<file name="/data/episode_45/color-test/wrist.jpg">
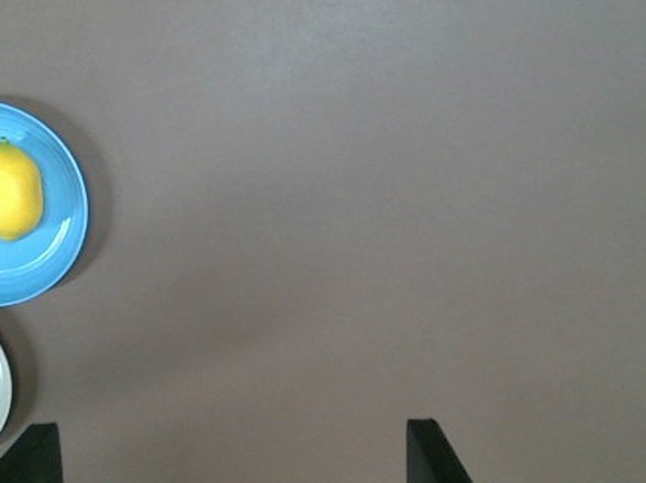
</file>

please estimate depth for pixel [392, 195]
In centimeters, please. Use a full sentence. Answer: Judging by eye, pixel [392, 195] is 59.0 centimeters from the camera.
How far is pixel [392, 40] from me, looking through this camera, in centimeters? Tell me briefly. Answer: The distance from the camera to pixel [392, 40] is 55.7 centimeters.
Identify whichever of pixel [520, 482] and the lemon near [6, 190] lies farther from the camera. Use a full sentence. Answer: Comparing how far pixel [520, 482] and the lemon near [6, 190] are from the camera, the farther is pixel [520, 482].
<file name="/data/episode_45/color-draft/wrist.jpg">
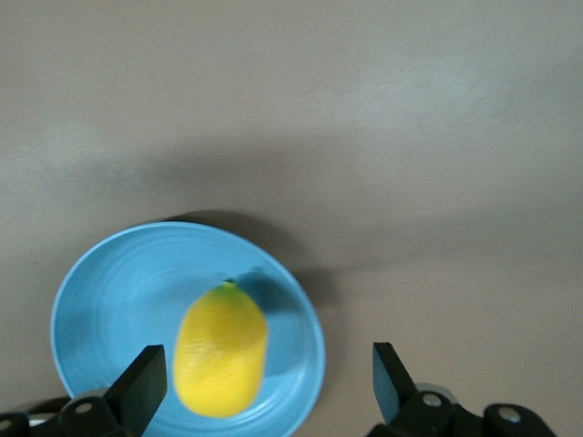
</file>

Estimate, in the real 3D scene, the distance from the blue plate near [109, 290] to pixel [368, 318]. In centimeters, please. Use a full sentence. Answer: The direct distance between the blue plate near [109, 290] and pixel [368, 318] works out to 19.4 centimeters.
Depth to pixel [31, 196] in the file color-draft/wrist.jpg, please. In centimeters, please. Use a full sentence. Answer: In camera coordinates, pixel [31, 196] in the file color-draft/wrist.jpg has a depth of 26.0 centimeters.
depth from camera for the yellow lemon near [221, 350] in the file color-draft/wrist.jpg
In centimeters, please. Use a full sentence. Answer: The depth at the yellow lemon near [221, 350] in the file color-draft/wrist.jpg is 21.1 centimeters.
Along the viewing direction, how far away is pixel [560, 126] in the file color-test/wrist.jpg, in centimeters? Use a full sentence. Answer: The depth of pixel [560, 126] in the file color-test/wrist.jpg is 59.3 centimeters.
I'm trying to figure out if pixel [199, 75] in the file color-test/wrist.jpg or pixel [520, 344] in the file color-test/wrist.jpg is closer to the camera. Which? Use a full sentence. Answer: Out of pixel [199, 75] in the file color-test/wrist.jpg and pixel [520, 344] in the file color-test/wrist.jpg, closest to the camera is pixel [199, 75] in the file color-test/wrist.jpg.
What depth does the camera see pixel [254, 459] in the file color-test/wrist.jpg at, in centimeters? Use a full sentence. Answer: The camera's distance to pixel [254, 459] in the file color-test/wrist.jpg comes out to 63.6 centimeters.
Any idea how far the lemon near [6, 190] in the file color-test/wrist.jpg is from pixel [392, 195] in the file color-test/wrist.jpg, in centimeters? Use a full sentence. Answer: The Euclidean distance from the lemon near [6, 190] in the file color-test/wrist.jpg to pixel [392, 195] in the file color-test/wrist.jpg measures 35.9 centimeters.
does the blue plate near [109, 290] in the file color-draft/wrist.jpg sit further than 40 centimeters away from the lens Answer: No.
